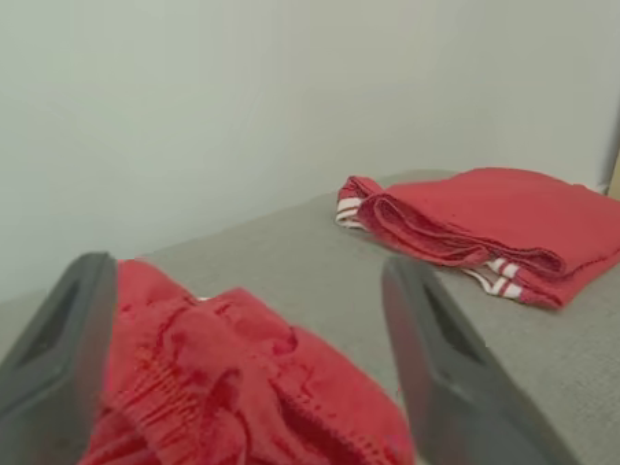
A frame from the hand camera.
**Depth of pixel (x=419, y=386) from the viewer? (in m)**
Approx. 0.091 metres

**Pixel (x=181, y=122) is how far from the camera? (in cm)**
Approx. 66.8 centimetres

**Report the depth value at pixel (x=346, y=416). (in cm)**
Approx. 24.2 centimetres

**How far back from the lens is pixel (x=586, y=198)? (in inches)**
Approx. 22.0 inches

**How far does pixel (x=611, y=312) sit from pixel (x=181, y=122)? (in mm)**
Approx. 424 millimetres

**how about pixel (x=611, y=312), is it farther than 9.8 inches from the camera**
Yes

